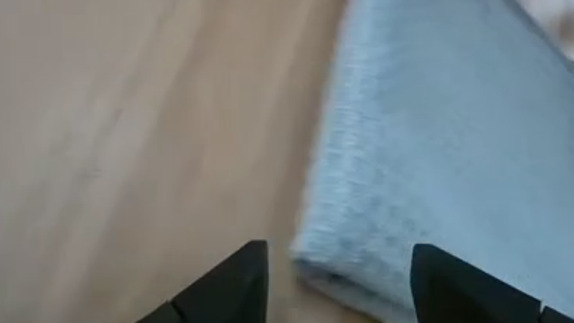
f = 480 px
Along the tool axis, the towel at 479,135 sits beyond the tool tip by 10cm.
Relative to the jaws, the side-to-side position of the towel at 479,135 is 7cm right.
